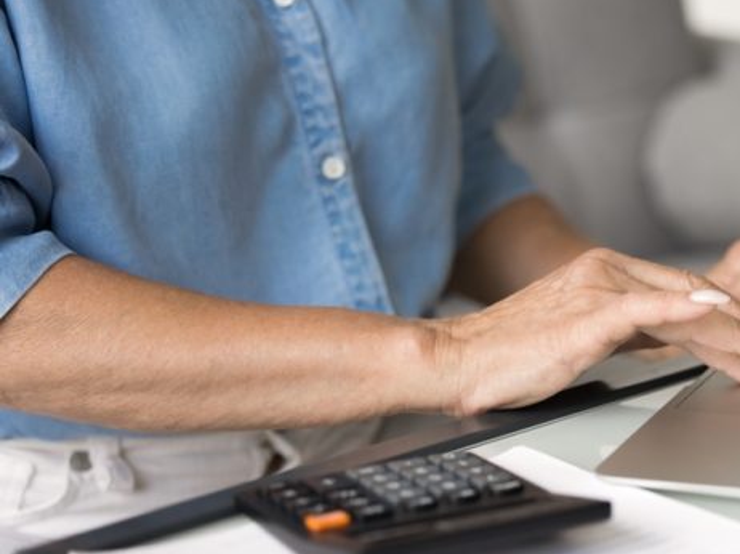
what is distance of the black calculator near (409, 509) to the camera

The black calculator near (409, 509) sits about 1.049 m away.

